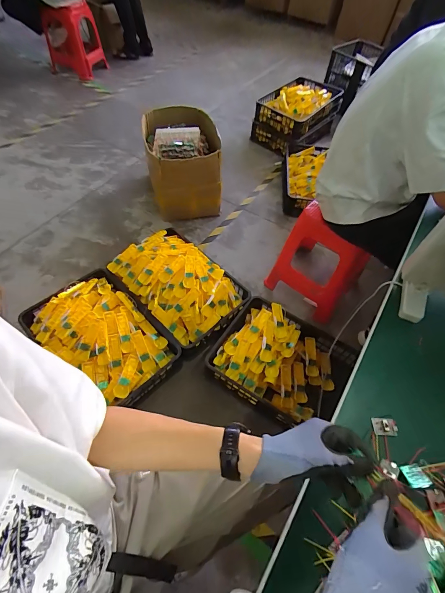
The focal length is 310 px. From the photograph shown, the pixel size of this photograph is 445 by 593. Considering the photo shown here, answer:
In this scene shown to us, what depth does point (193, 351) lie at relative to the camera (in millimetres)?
1342

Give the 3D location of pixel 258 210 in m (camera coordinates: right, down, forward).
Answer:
(0.225, -0.531, 1.893)

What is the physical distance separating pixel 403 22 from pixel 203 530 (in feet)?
9.351

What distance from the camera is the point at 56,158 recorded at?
82.36 inches

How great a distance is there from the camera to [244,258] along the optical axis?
1666 mm

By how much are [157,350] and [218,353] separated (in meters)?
0.246

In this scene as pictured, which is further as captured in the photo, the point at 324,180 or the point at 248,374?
the point at 248,374

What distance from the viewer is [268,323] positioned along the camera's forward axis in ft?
4.064

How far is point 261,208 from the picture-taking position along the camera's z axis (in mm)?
1907

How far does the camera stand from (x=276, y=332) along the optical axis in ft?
4.027

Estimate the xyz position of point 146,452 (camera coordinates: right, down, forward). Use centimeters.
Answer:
(-10.0, 20.5, 40.1)

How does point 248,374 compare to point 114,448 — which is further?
point 248,374

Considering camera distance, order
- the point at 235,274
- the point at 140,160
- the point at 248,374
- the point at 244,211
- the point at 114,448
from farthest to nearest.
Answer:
the point at 140,160, the point at 244,211, the point at 235,274, the point at 248,374, the point at 114,448

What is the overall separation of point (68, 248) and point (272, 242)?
1.135m

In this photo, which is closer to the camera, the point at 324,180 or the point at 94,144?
the point at 324,180

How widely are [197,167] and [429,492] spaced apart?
153.9 centimetres

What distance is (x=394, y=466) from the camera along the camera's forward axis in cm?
46.5

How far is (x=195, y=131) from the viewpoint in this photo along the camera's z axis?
1717 millimetres

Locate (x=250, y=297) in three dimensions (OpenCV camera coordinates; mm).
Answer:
(124, 7, 1362)

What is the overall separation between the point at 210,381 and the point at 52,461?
961 millimetres

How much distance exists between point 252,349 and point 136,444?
0.824 m

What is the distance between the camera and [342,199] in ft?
3.308

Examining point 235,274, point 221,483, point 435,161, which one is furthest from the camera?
point 235,274
